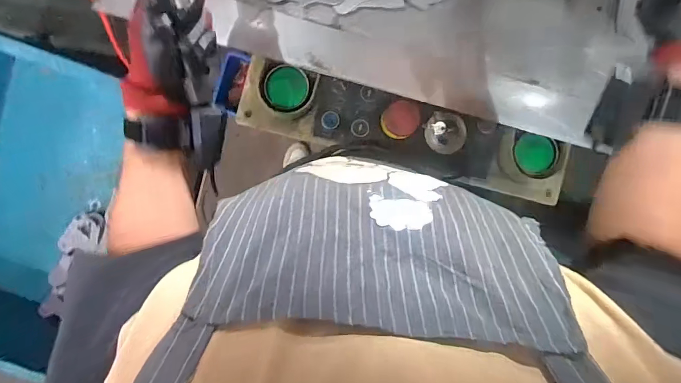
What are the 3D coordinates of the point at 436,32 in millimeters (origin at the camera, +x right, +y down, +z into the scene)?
(136, -228, 551)

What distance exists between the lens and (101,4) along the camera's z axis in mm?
535

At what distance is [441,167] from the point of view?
65.7 cm

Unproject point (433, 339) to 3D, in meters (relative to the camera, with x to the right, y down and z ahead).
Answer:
(0.055, 0.089, 0.233)

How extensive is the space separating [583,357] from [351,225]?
6.32 inches

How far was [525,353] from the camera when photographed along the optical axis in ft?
0.752

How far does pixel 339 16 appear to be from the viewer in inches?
21.02

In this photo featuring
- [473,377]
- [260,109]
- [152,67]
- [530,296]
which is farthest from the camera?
[260,109]

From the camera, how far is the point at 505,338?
0.236 meters

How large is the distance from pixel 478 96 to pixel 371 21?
194 millimetres

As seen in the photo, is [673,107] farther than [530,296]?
Yes

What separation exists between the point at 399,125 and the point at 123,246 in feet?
1.449

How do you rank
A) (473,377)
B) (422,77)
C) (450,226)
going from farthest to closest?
(422,77) > (450,226) > (473,377)

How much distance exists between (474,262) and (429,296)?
42 millimetres

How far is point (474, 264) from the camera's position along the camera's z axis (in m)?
0.269

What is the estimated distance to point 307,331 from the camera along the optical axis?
0.223m

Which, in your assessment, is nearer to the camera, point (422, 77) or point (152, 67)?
point (152, 67)

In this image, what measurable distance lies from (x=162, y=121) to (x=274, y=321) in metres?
0.254

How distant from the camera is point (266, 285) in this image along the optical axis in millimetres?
244

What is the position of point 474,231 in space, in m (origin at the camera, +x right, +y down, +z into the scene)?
(0.100, 0.030, 0.291)

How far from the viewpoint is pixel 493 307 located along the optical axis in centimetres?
25.0

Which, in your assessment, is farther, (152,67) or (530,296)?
(152,67)

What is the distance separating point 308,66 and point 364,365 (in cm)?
44.3
